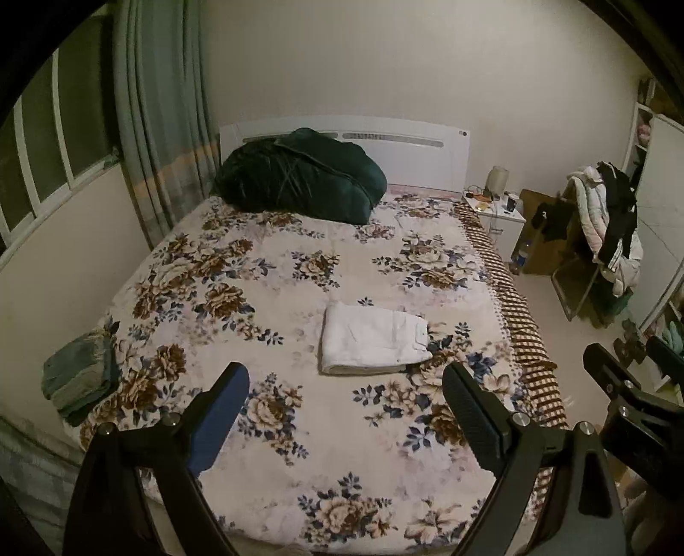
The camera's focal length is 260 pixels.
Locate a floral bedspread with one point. (x=278, y=273)
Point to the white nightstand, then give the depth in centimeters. (x=498, y=214), 141.5 centimetres
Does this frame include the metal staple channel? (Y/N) N
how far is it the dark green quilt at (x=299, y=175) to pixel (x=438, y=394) 109.4 centimetres
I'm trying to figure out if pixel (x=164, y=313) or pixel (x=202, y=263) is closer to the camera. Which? Pixel (x=164, y=313)
